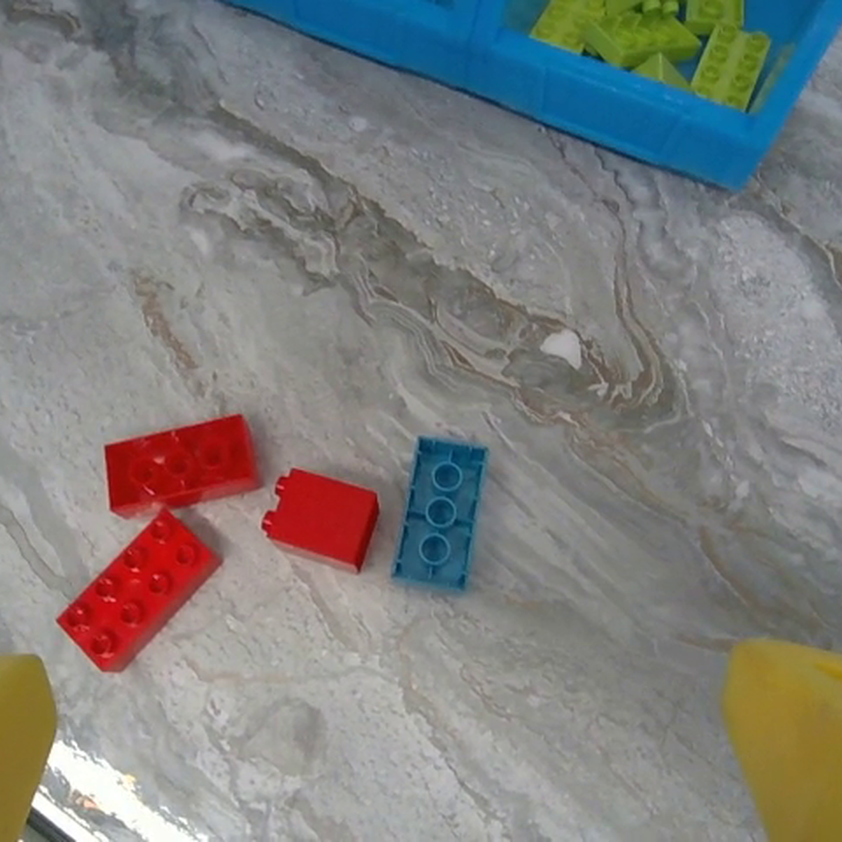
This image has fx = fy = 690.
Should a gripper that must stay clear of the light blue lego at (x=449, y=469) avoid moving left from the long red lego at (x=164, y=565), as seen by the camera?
no

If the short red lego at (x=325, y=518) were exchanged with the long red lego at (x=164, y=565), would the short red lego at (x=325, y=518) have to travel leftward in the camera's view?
yes

